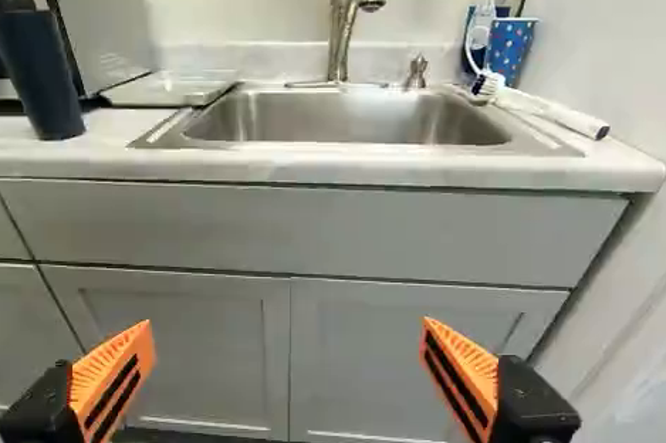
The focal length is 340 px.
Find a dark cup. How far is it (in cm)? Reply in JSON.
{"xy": [26, 34], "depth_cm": 40.8}
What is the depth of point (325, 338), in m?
0.57
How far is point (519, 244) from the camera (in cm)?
45.2
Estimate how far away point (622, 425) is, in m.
0.42
